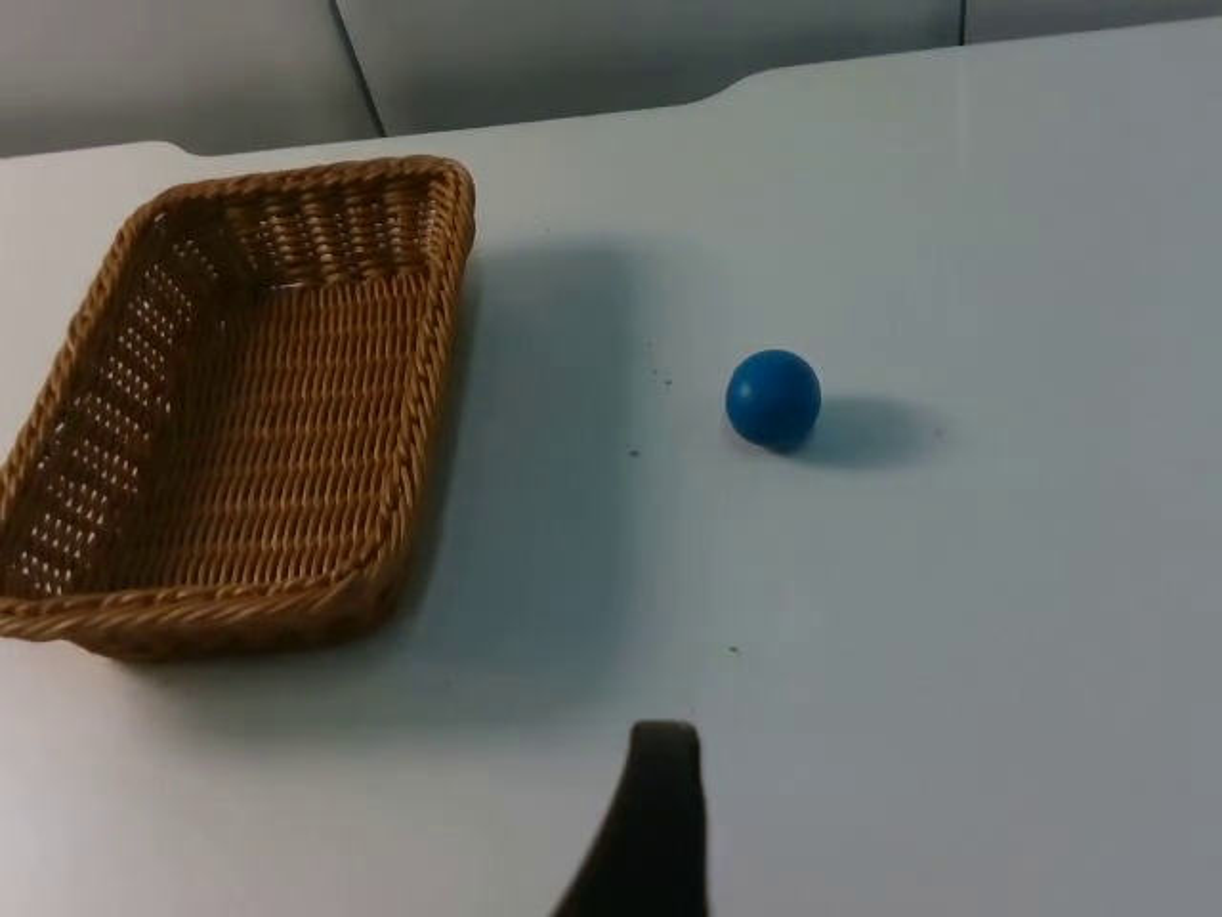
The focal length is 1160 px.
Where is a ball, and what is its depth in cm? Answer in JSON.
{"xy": [774, 400], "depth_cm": 51.0}
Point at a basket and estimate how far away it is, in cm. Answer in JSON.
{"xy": [449, 287], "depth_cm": 57.2}
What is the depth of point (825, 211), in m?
0.648
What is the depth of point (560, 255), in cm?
66.6
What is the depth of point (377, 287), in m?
0.657
